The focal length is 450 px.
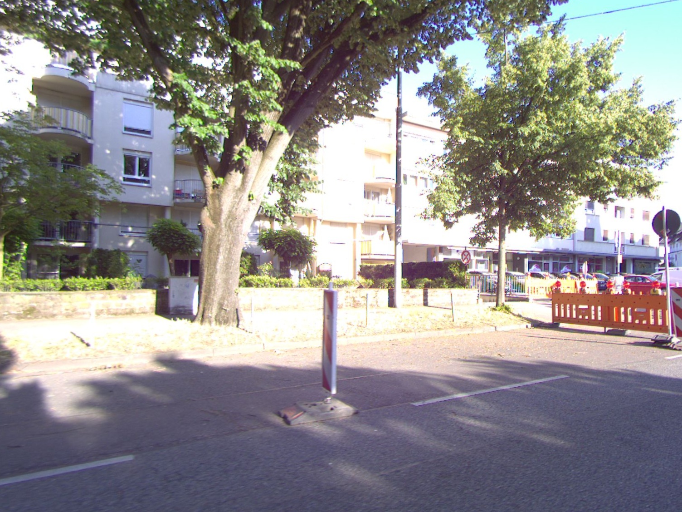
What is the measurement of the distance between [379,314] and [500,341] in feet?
13.0

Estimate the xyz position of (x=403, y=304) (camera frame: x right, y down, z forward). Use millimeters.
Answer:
(2362, 1762, 16598)

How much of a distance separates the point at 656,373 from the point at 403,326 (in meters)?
5.91

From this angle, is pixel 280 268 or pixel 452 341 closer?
pixel 452 341

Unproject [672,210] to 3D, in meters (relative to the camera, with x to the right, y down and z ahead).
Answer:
(7.26, -0.96, 9.42)

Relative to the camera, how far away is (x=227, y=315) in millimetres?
10386

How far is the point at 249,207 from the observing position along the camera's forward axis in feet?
35.1

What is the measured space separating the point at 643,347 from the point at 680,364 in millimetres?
1891

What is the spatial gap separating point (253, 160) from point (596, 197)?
10737mm

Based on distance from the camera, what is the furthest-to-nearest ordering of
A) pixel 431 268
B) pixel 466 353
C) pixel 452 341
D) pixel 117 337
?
pixel 431 268 → pixel 452 341 → pixel 117 337 → pixel 466 353

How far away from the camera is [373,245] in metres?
31.6

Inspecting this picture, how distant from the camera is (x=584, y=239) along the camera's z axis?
45.8 meters

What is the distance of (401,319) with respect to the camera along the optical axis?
494 inches

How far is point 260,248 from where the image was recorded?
29.1 metres

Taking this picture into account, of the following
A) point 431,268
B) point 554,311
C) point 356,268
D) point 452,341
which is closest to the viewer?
point 452,341

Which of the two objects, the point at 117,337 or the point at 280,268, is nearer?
the point at 117,337

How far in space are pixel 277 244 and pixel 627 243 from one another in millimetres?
44031

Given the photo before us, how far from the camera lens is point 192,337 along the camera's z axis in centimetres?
942

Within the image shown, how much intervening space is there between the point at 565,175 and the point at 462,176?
312 centimetres

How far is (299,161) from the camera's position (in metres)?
12.2

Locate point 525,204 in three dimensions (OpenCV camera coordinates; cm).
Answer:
(623, -166, 1478)

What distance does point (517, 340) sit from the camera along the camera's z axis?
1014 centimetres

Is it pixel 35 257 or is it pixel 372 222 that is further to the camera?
pixel 372 222
